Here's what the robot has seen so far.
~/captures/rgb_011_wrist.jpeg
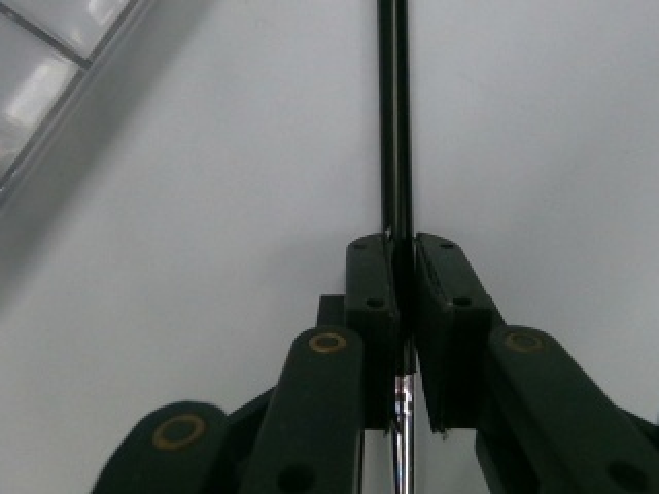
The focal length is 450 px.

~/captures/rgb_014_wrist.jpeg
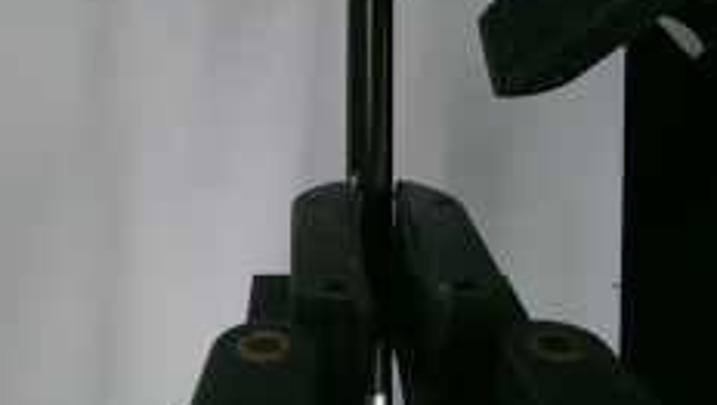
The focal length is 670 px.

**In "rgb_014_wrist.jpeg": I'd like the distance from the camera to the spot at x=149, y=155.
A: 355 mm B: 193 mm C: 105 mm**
B

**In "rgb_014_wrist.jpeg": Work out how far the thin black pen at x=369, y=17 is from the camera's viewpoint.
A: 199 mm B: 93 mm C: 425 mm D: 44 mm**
B

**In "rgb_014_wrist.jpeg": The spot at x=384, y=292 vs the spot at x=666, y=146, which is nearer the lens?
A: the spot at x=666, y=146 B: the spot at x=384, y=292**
B

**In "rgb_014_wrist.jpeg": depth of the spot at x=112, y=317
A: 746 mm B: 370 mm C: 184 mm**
C

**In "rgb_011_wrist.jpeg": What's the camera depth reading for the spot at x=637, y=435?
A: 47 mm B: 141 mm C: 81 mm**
A

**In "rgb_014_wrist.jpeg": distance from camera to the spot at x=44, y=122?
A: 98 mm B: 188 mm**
B

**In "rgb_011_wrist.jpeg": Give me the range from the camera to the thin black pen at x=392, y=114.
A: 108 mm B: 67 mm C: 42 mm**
A

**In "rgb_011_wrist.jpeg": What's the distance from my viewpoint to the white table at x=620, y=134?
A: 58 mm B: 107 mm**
B

